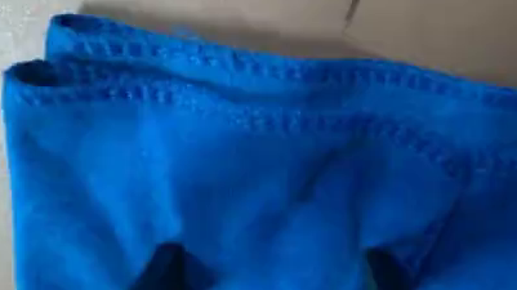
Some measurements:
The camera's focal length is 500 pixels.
Query: Estimate the left/right move needed to align the gripper with the blue dishcloth at pixel (281, 166). In centimetres, please.
Result: right: 0.3 cm
Query: which way in the cam pic up or down so the jaws face the blue dishcloth at pixel (281, 166)
[A] down
[B] up
Result: B
